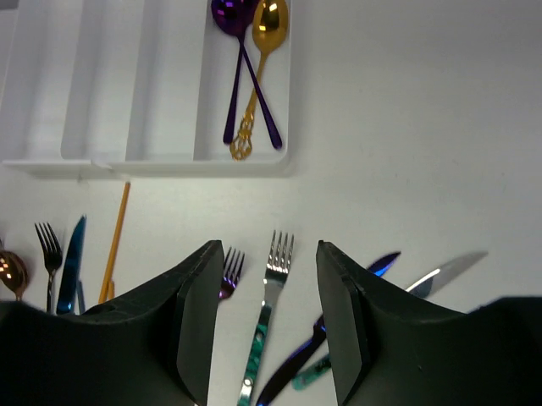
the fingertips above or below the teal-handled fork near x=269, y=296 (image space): above
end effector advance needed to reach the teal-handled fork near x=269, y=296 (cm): 7.4
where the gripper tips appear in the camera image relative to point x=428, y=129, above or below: below
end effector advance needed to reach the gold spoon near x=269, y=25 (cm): 32.0
